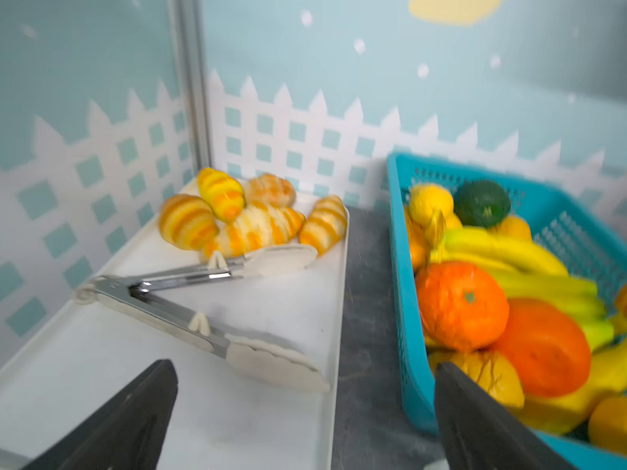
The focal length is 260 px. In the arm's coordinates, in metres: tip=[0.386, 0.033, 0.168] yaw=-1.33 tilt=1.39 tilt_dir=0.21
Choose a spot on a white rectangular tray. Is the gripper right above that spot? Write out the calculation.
White rectangular tray: pixel (125, 366)
Spot straight below the gripper: below the image
Gap right in the image ≈ -0.134 m
Gap up in the image ≈ 0.073 m
Image right, in the arm's axes = (cos(yaw), sin(yaw)) = (cos(-1.33), sin(-1.33)) = (0.238, -0.971)
Image up, in the arm's axes = (-sin(yaw), cos(yaw)) = (0.971, 0.238)
Move = gap right × image right + gap up × image up = -0.134 × (0.238, -0.971) + 0.073 × (0.971, 0.238) = (0.039, 0.147) m
Target = tip + move = (0.386, 0.033) + (0.039, 0.147) = (0.425, 0.180) m
Length of the move = √(0.039² + 0.147²) = 0.152 m
Lined up (within 0.02 m)? 0.152 ≥ 0.02, so no
